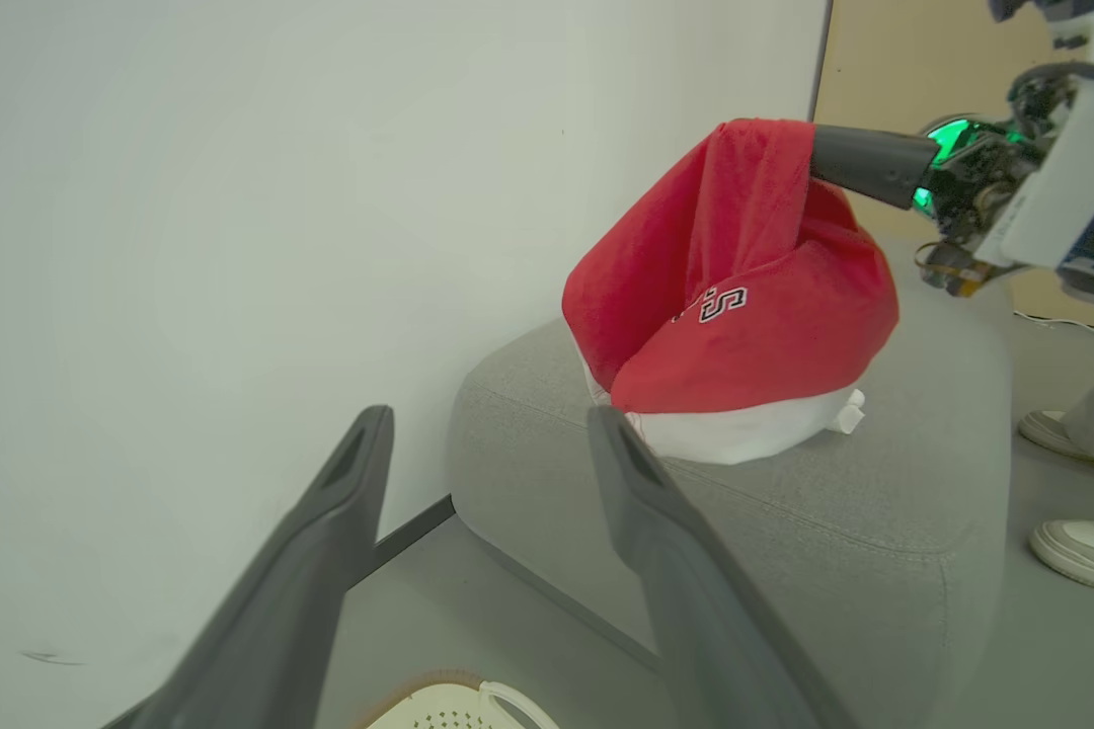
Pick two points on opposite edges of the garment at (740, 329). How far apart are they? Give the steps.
Real size ≈ 14.8 cm
Endpoints: (660, 181), (801, 440)
Size in the image = √((801 - 660)² + (440 - 181)²) = 295 px
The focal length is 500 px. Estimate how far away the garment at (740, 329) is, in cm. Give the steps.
Distance from the camera = focal length · real size / size in the image = 500 · 14.8 / 295 = 25.1 cm
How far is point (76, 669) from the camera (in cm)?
49.1
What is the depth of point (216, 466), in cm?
54.4
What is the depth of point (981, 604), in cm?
34.4
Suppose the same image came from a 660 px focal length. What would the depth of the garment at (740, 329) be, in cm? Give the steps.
Distance from the camera = focal length · real size / size in the image = 660 · 14.8 / 295 = 33.1 cm
